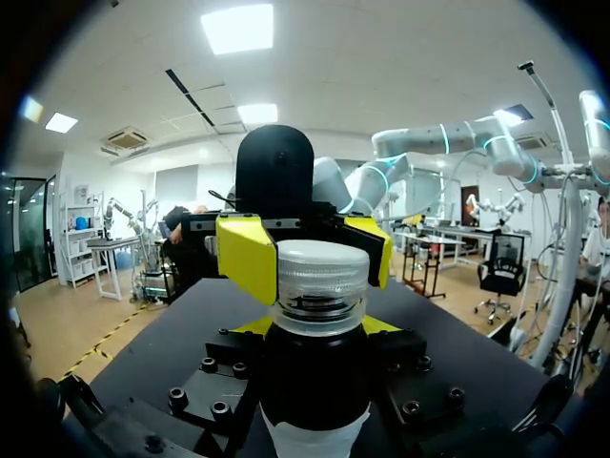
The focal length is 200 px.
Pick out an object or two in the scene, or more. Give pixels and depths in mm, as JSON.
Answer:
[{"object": "cap", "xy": [321, 279], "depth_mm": 72}]

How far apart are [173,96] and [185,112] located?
0.52m

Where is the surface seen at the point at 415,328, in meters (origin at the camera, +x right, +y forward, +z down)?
(0.212, 0.344, 0.190)

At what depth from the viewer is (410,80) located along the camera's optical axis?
5.298 ft

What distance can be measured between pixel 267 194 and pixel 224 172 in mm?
5025

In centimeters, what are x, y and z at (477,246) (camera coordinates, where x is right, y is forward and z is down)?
(491.7, 447.4, 31.5)

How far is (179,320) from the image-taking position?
35.1 cm

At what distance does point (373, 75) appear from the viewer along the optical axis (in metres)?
1.67

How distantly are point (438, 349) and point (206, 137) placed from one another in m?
4.35

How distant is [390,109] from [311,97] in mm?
1165

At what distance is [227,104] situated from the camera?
2.24 meters

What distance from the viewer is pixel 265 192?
0.14 metres

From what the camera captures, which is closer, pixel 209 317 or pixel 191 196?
pixel 209 317

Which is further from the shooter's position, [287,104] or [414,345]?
[287,104]

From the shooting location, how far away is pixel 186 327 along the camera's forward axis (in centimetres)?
33.0

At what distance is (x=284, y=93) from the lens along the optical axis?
2106 millimetres

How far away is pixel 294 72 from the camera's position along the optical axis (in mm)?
1666

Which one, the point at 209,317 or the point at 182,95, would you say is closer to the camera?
the point at 209,317
